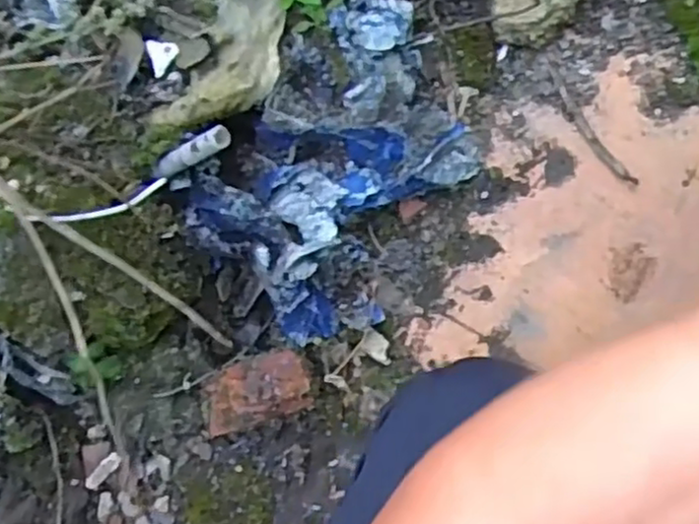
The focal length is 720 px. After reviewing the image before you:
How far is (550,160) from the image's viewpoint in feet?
2.243

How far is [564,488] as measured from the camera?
0.241 m

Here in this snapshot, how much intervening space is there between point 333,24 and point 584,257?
0.322 meters

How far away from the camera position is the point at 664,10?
26.90 inches

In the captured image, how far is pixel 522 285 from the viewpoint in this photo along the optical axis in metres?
0.671

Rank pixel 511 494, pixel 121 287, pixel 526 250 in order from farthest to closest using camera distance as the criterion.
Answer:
1. pixel 526 250
2. pixel 121 287
3. pixel 511 494

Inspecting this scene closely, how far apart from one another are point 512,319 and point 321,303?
0.584ft

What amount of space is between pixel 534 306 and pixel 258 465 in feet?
0.981

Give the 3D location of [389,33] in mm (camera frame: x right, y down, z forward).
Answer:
(38, -214, 672)

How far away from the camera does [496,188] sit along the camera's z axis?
2.245 ft

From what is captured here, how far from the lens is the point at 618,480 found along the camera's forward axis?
0.241 metres

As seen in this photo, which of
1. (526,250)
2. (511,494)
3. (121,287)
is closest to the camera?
(511,494)

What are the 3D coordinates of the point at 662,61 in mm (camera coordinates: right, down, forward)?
(295, -189, 678)

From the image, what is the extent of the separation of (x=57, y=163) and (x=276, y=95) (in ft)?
0.681

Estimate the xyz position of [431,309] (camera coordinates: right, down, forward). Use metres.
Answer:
(0.078, 0.045, 0.682)

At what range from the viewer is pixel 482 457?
0.246m

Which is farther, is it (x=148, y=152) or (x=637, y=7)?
(x=637, y=7)

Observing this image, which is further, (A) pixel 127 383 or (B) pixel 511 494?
(A) pixel 127 383

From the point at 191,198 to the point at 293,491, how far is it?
0.940ft

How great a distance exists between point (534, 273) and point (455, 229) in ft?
0.277

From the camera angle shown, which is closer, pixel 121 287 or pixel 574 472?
pixel 574 472

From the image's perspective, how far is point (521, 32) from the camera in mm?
678

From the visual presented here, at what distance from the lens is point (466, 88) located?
704 millimetres
